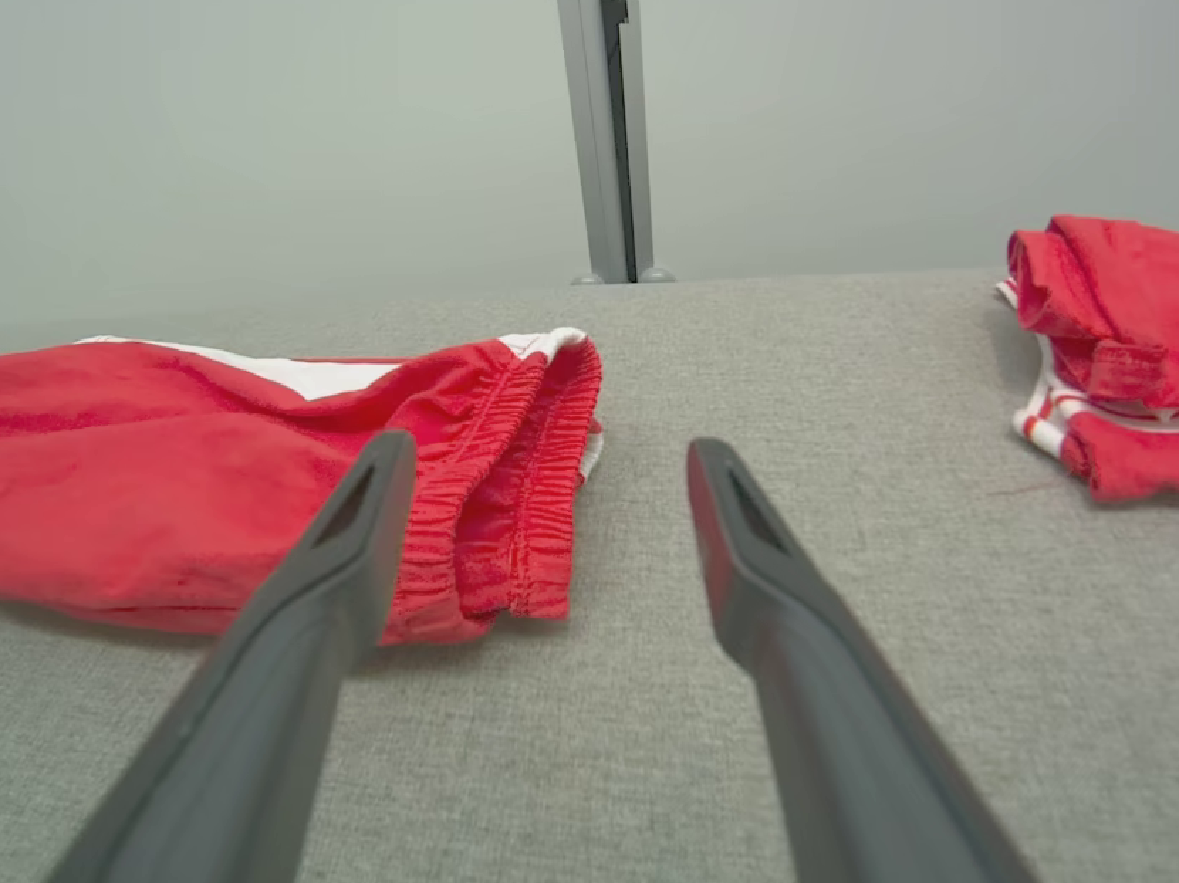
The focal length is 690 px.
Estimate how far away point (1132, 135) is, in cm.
55.2
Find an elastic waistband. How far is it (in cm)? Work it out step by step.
Location: (509, 480)
Opposite edges: (472, 637), (528, 357)
Apparent size = √((528 − 472)² + (637 − 357)²) = 286 px
Real size ≈ 8.8 cm
Distance from the camera = focal length × real size ÷ apparent size = 690 × 8.8 ÷ 286 = 21.2 cm
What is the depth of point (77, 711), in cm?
19.9
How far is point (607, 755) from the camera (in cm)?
16.9
